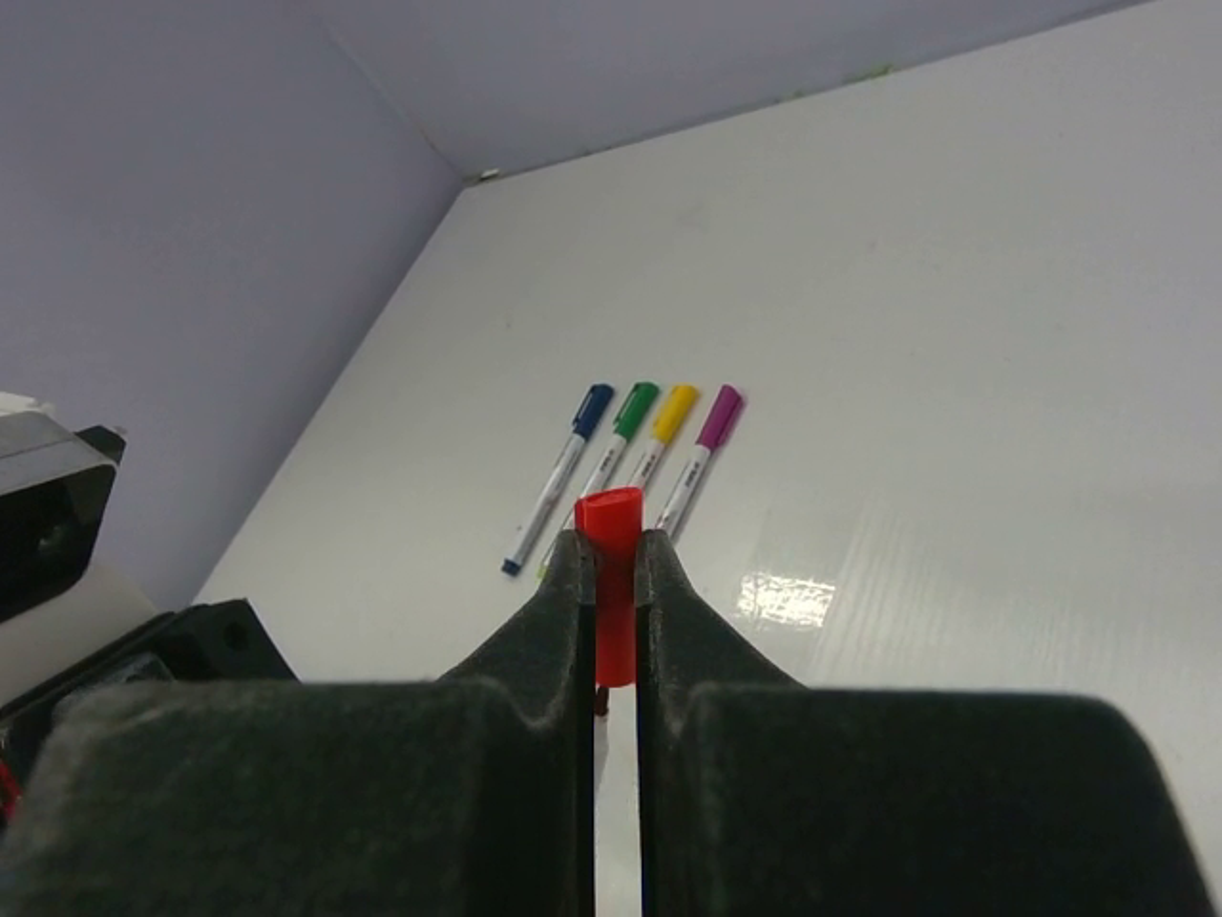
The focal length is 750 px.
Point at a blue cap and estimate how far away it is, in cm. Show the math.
Position in the image: (600, 392)
Edges: (577, 435), (605, 385)
Apparent size = sqrt((605 - 577)**2 + (435 - 385)**2) = 57 px
True size ~ 3.9 cm
Distance = focal length * true size / apparent size = 750 * 3.9 / 57 = 51.3 cm
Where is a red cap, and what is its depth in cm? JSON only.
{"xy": [608, 516], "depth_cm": 13.9}
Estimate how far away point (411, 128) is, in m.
0.840
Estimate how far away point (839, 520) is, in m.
0.358
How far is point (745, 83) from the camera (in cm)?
62.3
